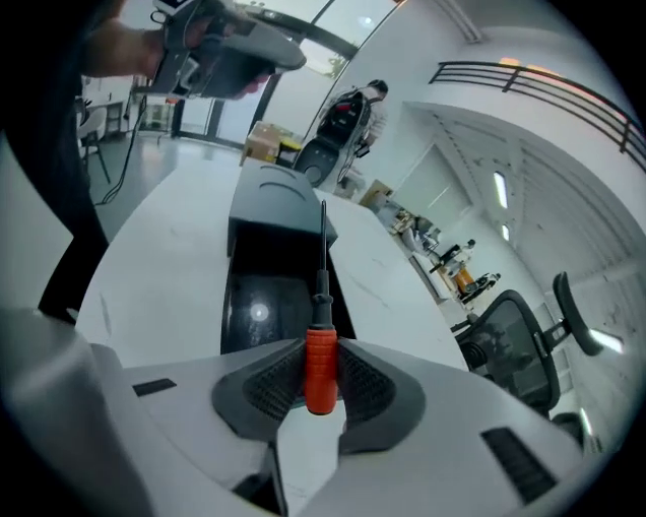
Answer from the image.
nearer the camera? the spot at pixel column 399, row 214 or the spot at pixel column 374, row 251 the spot at pixel column 374, row 251
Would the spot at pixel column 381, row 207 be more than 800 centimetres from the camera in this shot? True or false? false
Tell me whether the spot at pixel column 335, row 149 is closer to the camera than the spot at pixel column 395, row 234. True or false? true
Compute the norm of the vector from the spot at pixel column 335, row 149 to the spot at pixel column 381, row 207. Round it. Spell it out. two hundred fifty-four centimetres
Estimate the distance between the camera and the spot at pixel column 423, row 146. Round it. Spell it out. two hundred sixty-one centimetres
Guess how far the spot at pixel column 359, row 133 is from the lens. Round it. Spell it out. one hundred one centimetres
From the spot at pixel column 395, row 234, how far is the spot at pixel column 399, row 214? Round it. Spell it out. sixty-four centimetres
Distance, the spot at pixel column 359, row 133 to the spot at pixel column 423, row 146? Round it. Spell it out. two hundred ninety-one centimetres
